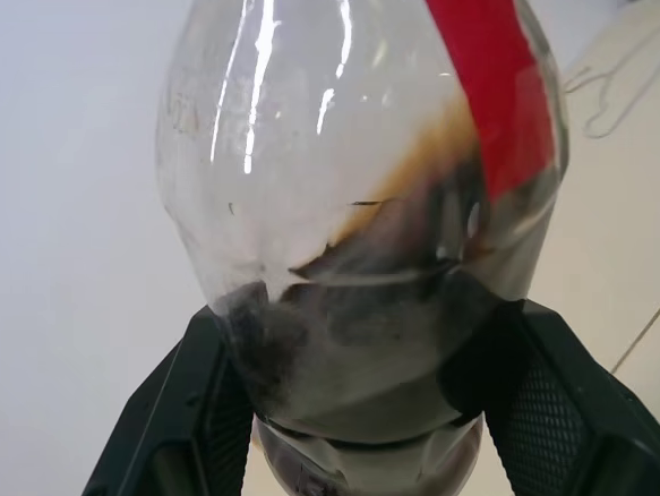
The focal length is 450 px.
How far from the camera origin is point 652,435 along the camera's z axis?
0.060 metres

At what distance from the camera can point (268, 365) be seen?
0.067 metres

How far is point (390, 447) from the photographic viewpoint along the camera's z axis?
73 millimetres

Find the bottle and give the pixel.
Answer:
(361, 245)

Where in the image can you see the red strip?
(491,86)

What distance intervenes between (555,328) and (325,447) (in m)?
0.043

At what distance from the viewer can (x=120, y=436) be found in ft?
0.196

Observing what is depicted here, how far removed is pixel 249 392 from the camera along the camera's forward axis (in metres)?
0.072

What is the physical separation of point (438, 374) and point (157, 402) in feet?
0.139

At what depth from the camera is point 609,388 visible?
0.206ft

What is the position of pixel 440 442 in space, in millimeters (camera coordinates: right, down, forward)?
(20, 34, 77)

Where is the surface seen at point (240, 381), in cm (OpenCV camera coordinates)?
(-1.4, 2.1, 7.0)

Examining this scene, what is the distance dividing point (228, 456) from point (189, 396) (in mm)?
12

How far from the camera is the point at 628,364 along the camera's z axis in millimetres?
313

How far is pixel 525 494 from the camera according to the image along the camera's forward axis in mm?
68
